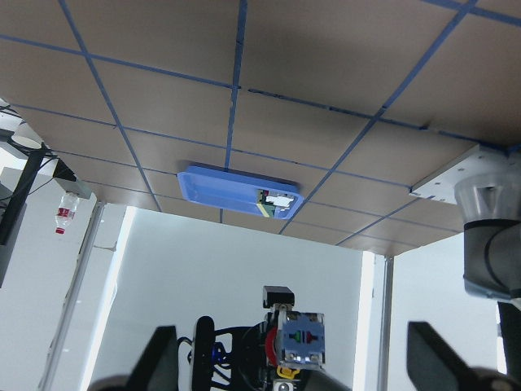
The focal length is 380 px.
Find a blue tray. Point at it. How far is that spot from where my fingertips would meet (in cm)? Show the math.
Where the fingertips would meet: at (290, 331), depth ≈ 16.0 cm
Blue tray: at (205, 186), depth ≈ 109.8 cm
Ahead = object depth − fingertip depth = 109.8 − 16.0 = 93.8 cm
Right of the fingertips ≈ -17.6 cm
Down from the fingertips ≈ -8.3 cm
Straight-line distance = √(ahead² + right² + down²) = √(93.8² + (-17.6)² + (-8.3)²) = 95.8 cm
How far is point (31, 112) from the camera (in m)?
0.824
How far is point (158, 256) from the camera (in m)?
2.400
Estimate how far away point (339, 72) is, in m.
0.543
